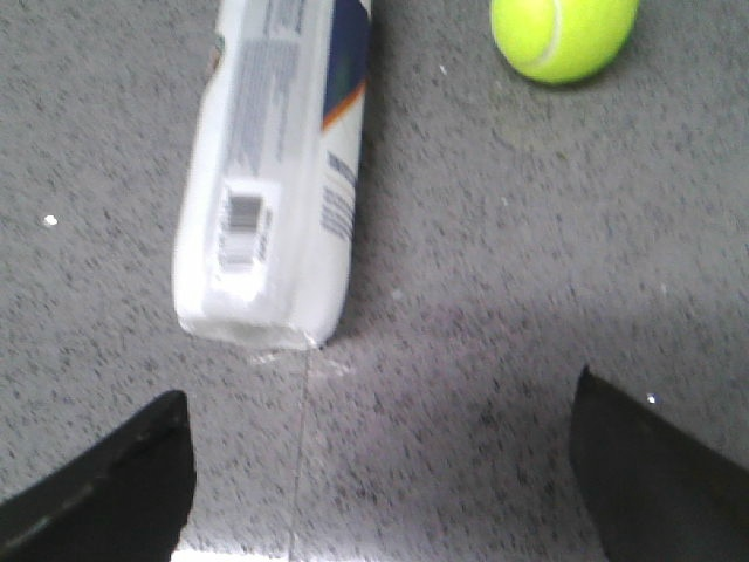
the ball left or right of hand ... right
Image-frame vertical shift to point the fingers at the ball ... up
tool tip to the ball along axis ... 18.2 cm
